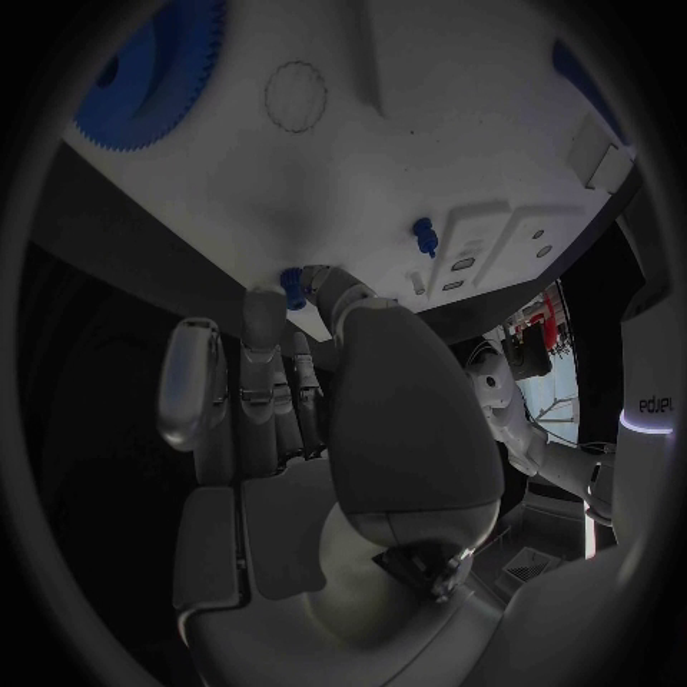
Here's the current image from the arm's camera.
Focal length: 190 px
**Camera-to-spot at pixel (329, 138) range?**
6.4 centimeters

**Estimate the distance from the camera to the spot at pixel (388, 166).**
8.0 centimeters

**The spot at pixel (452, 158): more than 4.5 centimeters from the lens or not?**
Yes

